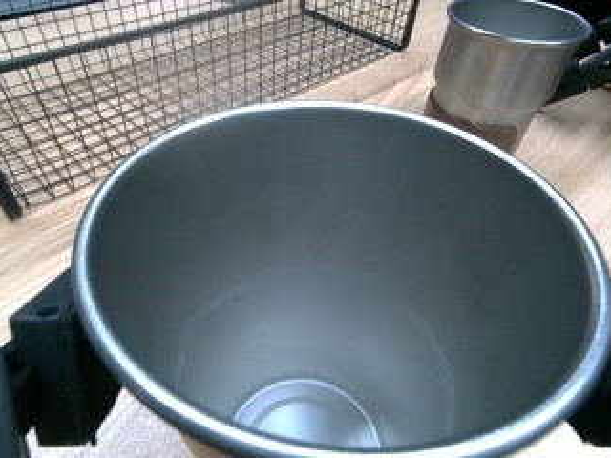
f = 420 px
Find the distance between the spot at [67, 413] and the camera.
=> 0.067 meters
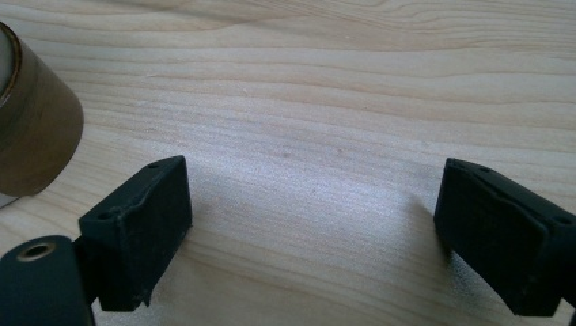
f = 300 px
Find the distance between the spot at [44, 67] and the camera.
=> 0.106 meters
